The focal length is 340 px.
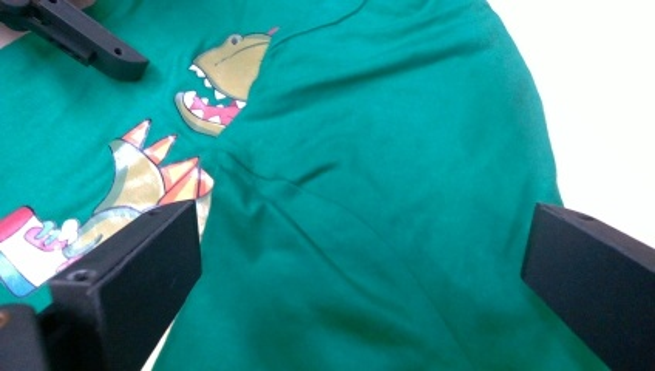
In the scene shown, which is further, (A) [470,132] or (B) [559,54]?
(B) [559,54]

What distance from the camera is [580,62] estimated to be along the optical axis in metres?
0.166

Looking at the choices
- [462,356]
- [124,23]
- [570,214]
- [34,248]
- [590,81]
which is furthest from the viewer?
[124,23]

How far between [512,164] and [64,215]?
0.603ft

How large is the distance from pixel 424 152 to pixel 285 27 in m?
0.104

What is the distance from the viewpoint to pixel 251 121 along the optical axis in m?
0.154

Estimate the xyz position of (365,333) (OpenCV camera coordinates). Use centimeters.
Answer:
(1.3, 4.9, 11.2)

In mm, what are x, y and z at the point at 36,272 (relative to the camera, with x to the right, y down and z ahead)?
(-108, 32, 123)

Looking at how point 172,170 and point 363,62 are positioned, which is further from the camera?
point 363,62

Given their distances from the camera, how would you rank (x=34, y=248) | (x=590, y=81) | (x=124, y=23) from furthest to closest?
(x=124, y=23) > (x=590, y=81) > (x=34, y=248)

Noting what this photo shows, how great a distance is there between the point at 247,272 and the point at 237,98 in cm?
8.4

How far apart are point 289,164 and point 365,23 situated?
0.312ft

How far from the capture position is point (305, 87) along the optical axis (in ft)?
0.533

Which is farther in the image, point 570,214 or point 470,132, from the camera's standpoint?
point 470,132

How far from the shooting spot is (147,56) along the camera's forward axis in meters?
0.172

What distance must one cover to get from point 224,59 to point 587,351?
0.610 ft

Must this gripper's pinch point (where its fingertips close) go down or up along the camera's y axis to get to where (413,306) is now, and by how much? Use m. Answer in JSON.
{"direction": "down", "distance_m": 0.035}

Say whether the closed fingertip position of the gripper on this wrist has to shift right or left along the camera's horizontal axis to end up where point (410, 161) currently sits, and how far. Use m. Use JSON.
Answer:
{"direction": "right", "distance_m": 0.026}

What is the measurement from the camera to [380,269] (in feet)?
0.399

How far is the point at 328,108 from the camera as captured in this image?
0.156m

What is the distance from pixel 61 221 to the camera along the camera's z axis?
0.132 meters

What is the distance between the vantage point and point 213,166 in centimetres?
14.3

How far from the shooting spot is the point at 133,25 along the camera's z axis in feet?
0.601

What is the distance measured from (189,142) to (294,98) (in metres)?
0.052

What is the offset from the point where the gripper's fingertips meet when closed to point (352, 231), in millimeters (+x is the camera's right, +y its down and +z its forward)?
(1, 11, 16)

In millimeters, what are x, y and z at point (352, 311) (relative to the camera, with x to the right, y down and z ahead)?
(9, 43, 115)

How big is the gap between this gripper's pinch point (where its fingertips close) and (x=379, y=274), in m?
0.029
